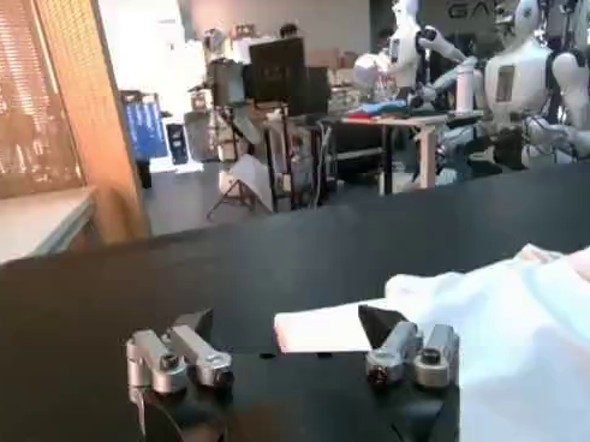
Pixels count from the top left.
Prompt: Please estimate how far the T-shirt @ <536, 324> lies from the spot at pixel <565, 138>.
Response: 182.1 cm.

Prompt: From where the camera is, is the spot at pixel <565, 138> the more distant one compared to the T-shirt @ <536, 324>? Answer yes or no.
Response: Yes.

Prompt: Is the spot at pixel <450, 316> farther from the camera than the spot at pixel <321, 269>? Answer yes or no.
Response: No.

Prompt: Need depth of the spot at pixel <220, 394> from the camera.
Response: 12.8 cm.

